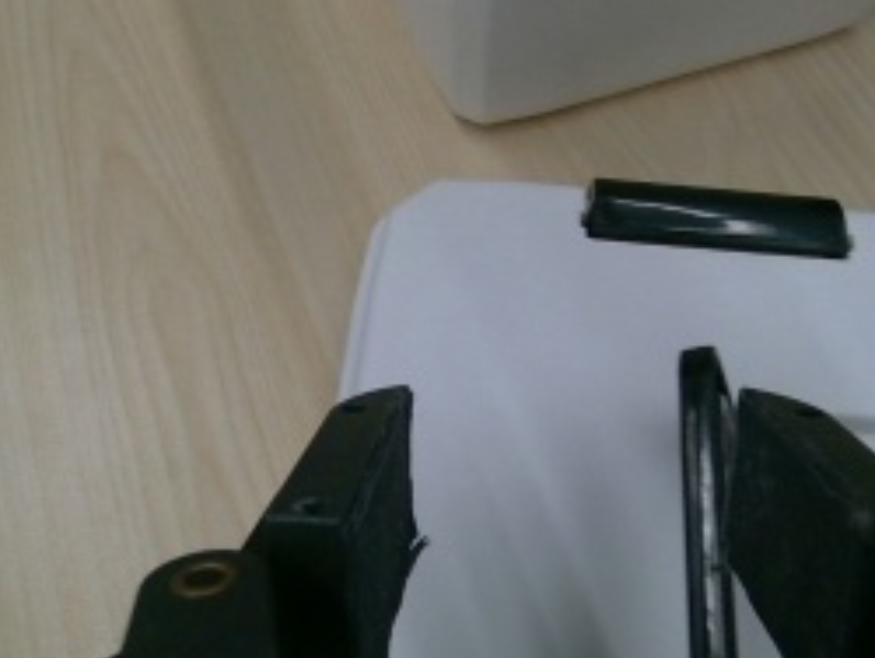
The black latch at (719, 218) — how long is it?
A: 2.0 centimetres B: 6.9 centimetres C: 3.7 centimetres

B

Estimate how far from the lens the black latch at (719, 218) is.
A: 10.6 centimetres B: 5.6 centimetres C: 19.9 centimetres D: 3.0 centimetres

C

